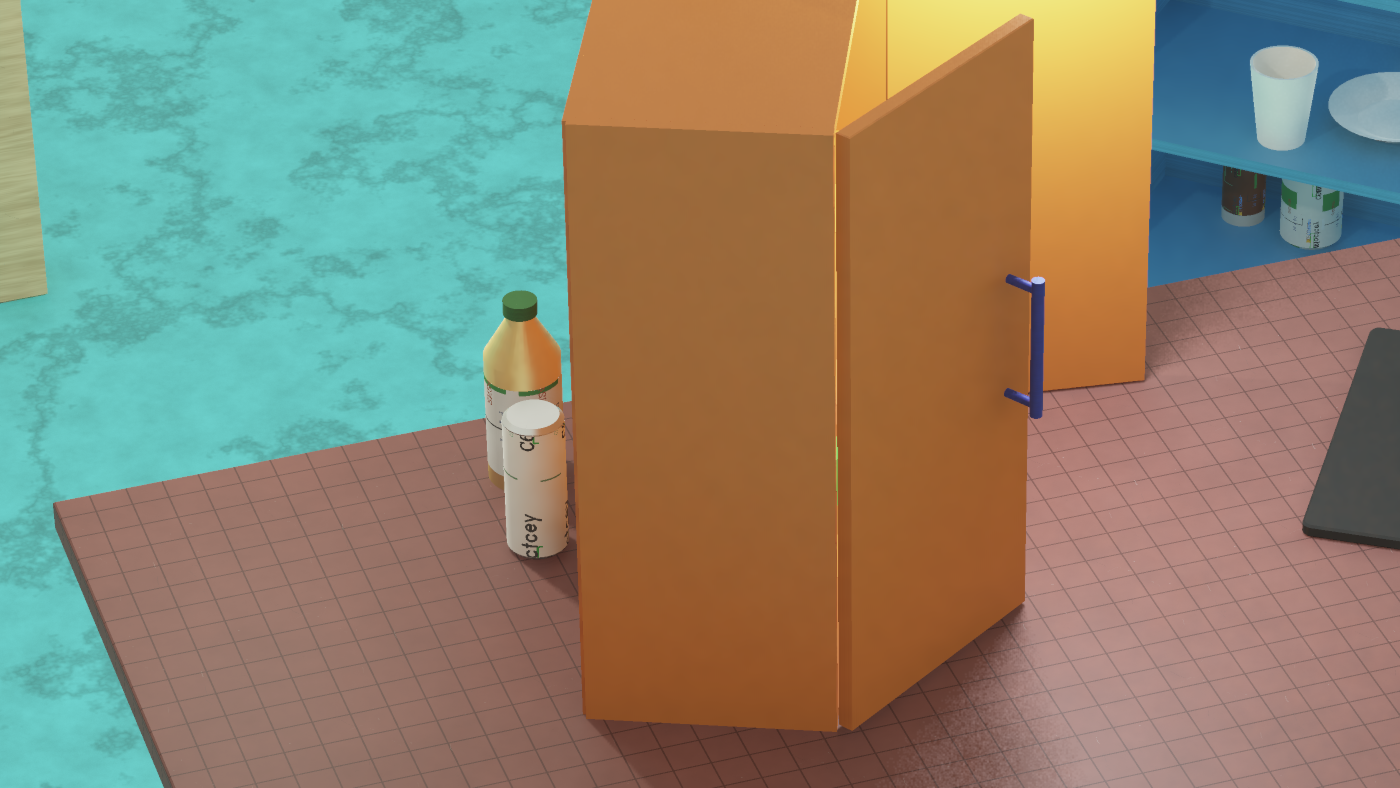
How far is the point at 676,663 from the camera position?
478.8cm

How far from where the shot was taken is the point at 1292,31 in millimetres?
6780

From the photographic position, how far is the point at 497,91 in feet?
23.612

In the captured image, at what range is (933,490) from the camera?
4772mm

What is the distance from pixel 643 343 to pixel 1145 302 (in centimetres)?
71.4

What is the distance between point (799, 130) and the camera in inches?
177.20

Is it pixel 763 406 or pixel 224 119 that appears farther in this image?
pixel 224 119

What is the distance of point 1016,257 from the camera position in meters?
4.745

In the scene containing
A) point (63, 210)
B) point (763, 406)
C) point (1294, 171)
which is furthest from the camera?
point (63, 210)

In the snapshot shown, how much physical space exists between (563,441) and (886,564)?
13.99 inches

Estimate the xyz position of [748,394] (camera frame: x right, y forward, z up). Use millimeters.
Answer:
(38, 4634, 0)

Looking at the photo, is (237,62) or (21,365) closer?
(21,365)

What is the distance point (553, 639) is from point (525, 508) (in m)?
0.128

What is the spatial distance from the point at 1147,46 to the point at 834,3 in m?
0.465

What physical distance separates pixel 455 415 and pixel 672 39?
2.025 meters

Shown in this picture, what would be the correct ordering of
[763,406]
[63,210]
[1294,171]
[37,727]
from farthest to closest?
1. [63,210]
2. [1294,171]
3. [37,727]
4. [763,406]

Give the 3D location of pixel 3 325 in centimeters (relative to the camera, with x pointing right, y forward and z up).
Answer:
(-80.2, 677.7, 7.9)

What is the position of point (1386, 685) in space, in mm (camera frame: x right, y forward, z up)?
(565, 4848, -240)

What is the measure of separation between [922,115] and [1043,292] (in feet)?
0.779

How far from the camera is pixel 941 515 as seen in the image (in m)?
4.795

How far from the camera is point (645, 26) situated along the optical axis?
463.8 cm

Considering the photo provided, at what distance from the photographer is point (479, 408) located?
661.7 cm
